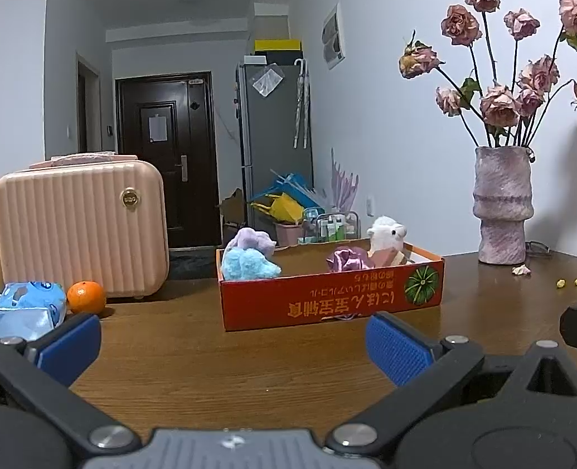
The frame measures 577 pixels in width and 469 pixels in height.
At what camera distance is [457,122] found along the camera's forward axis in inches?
49.97

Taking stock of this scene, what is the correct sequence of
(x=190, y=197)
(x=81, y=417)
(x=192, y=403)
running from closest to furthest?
(x=81, y=417), (x=192, y=403), (x=190, y=197)

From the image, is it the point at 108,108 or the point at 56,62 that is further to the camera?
the point at 108,108

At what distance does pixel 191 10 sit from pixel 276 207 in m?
2.59

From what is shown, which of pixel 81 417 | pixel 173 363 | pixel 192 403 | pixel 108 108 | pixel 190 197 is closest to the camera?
pixel 81 417

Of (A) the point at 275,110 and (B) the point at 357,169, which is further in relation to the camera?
(A) the point at 275,110

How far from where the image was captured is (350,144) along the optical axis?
238.2 cm

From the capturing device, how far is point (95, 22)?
3.64 meters

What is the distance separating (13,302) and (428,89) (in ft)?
4.76

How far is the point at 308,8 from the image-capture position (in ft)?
9.47

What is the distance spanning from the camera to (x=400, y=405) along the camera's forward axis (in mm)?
72

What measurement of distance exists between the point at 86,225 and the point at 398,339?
620 millimetres

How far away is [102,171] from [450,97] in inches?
27.19

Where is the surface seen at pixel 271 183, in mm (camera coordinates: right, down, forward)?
(-134, -398, 3267)

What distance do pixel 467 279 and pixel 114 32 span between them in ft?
15.71

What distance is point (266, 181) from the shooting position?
3.26 meters

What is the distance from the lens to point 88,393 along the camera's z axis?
14.35 inches

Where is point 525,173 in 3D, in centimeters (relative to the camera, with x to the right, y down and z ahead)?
(48.5, -11.4, 74.1)

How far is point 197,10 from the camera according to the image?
395.4cm

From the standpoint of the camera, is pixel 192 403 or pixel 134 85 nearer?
pixel 192 403

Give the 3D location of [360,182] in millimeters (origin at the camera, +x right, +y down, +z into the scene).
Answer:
(402, -284, 2267)

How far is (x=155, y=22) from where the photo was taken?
4127 mm

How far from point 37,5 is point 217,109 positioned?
8.804 feet
